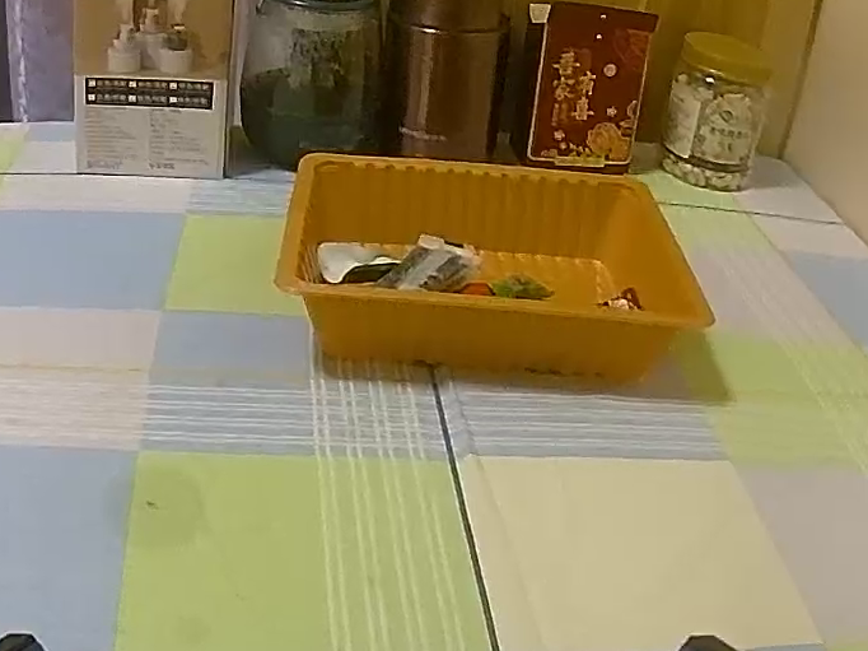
- Measuring distance in pixels from the image's bottom edge, which of the brown flask or the snacks is closer?
- The snacks.
- Would the centre of the photo get closer to the white box located at [154, 61] if the white box located at [154, 61] were nudged slightly rightward?
- Yes.
